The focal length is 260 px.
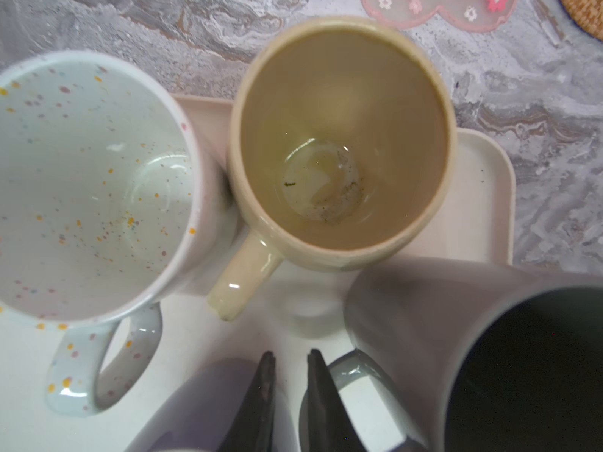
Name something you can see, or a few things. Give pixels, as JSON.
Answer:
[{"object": "tall dark grey mug", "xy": [554, 372]}]

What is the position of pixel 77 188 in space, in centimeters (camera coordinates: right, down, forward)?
(-11.7, -1.9, 12.8)

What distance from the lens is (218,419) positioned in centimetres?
10.6

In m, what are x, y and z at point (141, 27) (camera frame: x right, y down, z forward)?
(-0.120, -0.140, 0.184)

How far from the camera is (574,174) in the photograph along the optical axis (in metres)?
0.196

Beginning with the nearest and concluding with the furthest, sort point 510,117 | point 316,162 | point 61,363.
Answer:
point 61,363
point 316,162
point 510,117

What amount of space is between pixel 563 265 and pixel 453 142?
0.173 m

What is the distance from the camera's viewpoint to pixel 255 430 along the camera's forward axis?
0.202 ft

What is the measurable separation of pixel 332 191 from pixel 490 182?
0.114 meters

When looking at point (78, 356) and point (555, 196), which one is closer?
point (78, 356)

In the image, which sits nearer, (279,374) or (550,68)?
(279,374)

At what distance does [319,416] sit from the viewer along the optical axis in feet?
0.219

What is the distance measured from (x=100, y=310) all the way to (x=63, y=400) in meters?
0.032

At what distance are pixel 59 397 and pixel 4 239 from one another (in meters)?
0.059

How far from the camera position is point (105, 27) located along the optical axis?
182 millimetres

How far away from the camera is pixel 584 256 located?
0.194 m

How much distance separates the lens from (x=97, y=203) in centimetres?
14.4

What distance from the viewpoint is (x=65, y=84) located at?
0.300 feet
